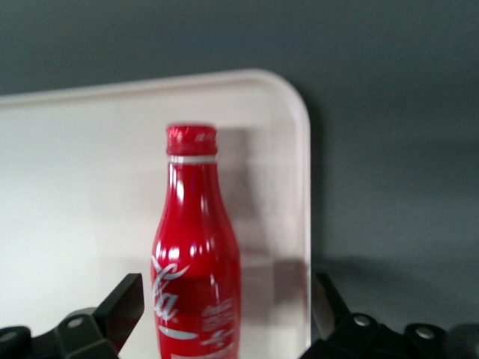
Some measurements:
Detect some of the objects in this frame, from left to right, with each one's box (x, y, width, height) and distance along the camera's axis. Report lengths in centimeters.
1. white plastic tray: [0, 70, 311, 289]; 22.2 cm
2. red Coca-Cola bottle: [150, 125, 90, 234]; 15.2 cm

